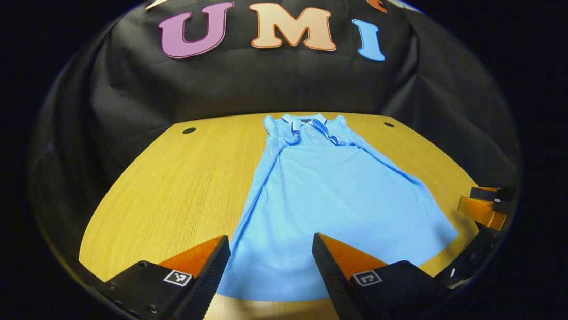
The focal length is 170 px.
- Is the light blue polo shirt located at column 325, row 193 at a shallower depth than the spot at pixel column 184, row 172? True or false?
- True
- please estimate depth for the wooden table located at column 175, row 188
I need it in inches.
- That's 10.7 in.
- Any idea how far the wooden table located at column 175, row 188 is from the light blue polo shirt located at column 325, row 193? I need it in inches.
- About 11.3 in, straight-line.
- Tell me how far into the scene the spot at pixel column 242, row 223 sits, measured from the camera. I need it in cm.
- It's about 21.2 cm away.
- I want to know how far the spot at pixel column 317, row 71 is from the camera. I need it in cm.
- Looks like 56.5 cm.
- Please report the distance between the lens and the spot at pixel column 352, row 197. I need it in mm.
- I'd estimate 261 mm.
